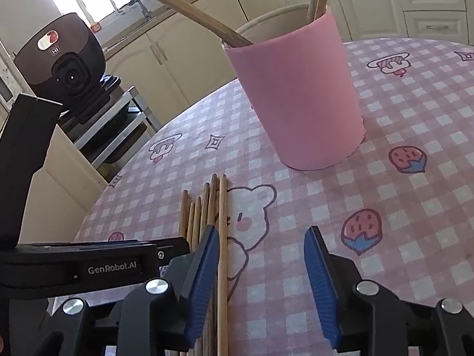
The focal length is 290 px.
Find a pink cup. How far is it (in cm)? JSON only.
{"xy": [293, 73], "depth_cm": 16.7}
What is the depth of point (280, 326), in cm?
14.2
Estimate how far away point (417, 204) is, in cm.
16.1
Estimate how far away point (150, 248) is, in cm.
14.0
